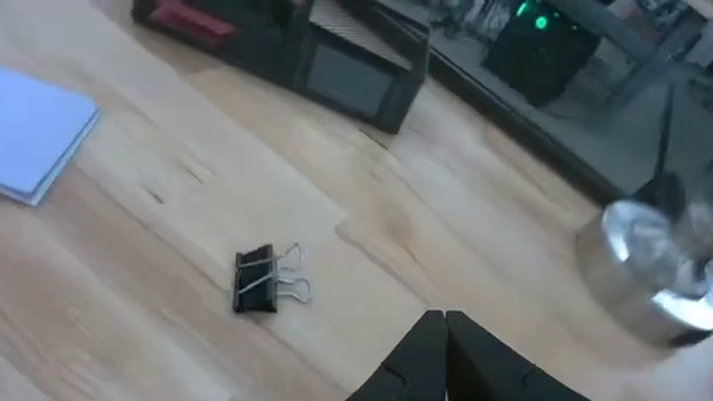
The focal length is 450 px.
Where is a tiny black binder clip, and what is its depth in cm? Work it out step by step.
Pixel: (261, 275)
Endpoints: (269, 244), (272, 312)
Size in the image = sqrt((272 - 269)^2 + (312 - 244)^2) = 68 px
True size: about 3.5 cm
Depth = focal length * true size / size in the image = 450 * 3.5 / 68 = 23.2 cm
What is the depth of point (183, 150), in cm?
26.1
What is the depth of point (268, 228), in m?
0.254
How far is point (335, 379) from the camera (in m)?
0.217
